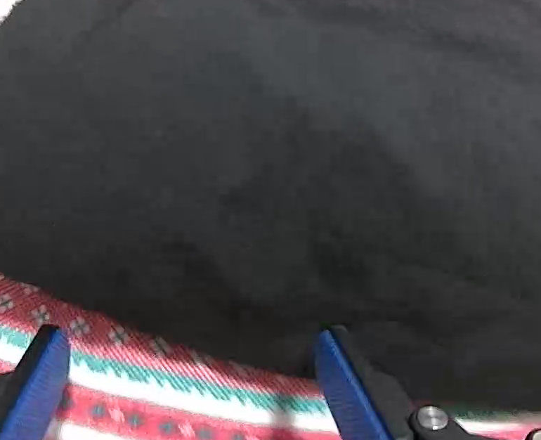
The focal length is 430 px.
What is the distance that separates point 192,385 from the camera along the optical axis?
0.12m

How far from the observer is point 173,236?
11.8 cm

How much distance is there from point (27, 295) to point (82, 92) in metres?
0.07

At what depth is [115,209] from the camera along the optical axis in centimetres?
11.5

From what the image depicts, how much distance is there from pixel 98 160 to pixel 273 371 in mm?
83

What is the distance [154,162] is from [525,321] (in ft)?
0.45

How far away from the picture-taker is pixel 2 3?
0.22 metres

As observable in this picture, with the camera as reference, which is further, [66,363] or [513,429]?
[513,429]

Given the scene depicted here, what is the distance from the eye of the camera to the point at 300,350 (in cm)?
12.7

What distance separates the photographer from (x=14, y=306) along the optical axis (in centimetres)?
11.9

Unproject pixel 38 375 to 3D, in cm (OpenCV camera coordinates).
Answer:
(-5.3, 3.6, 8.5)

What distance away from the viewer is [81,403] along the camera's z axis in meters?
0.11

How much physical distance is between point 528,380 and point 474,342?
0.04 meters

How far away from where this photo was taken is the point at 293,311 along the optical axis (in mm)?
124

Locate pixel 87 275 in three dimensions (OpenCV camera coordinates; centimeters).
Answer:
(-5.2, 1.6, 11.6)

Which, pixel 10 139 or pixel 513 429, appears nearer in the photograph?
pixel 10 139
